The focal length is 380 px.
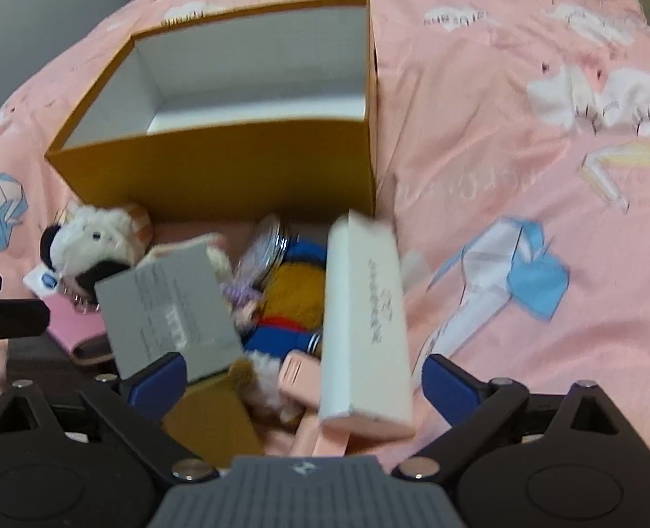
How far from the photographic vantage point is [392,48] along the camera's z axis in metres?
0.464

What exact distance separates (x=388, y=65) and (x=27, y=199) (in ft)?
1.506

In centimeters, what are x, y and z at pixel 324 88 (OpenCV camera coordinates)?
(0.0, -20.6, 42.4)

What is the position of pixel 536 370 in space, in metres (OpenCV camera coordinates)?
(0.100, 0.050, 0.158)

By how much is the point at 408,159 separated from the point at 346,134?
0.098 metres

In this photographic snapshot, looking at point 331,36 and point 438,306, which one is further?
point 331,36

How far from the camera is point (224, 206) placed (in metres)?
0.329

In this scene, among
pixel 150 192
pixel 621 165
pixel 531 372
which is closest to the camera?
pixel 531 372

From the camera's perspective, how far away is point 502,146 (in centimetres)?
28.3

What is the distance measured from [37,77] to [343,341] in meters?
0.931

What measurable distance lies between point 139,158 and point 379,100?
0.831 feet

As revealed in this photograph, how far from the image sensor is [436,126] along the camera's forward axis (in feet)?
1.104

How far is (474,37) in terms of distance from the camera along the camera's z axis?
0.478 metres

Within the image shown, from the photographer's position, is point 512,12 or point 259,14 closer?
point 259,14

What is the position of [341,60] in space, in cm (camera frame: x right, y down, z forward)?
(2.1, -23.4, 40.0)

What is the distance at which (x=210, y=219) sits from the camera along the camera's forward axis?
351mm

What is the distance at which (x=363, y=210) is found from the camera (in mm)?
313

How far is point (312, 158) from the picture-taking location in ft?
0.882

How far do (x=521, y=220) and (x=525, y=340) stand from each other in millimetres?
87

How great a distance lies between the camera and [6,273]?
285 mm

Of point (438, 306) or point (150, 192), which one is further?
point (150, 192)

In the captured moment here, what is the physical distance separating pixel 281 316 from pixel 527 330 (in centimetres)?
15.7

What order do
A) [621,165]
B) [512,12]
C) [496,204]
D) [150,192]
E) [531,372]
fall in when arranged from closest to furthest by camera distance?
1. [531,372]
2. [621,165]
3. [496,204]
4. [150,192]
5. [512,12]
